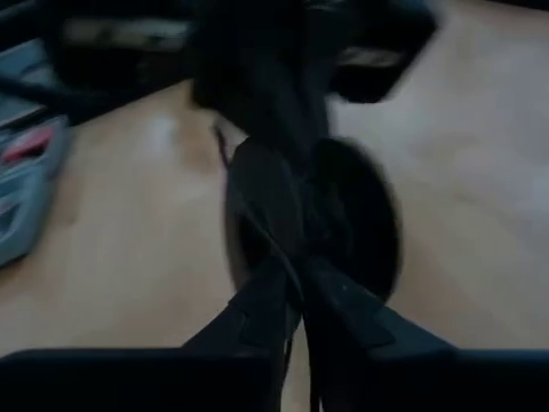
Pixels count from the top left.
- Work out how far the point at 434,139 is from the camera's viewpoint.
1: 388 mm
2: 127 mm
3: 267 mm
4: 184 mm
- 3
- Camera-to-puck at 318,223 range?
1: 123 mm
2: 80 mm
3: 52 mm
- 1
- I need the depth offset of the point at 532,103 relative to the point at 278,69, please.
1: 78 mm
2: 53 mm
3: 167 mm
4: 114 mm
- 4
- How far are the puck at 318,223 and the point at 261,110 from each other?
1: 29 mm
2: 59 mm
- 2
- In this picture, how far from the camera is the point at 261,110?
1: 51 mm
2: 89 mm
3: 29 mm
4: 155 mm
- 4
- From where this photo was taken, how far away is the point at 193,22?
1: 84 mm
2: 161 mm
- 2
- How far back from the lens is the point at 246,112?
1: 164 mm
2: 549 mm
3: 367 mm
4: 246 mm
- 1
- Does the point at 474,159 fall at a range of less than 400 mm from the camera?
1: No
2: Yes
- 2
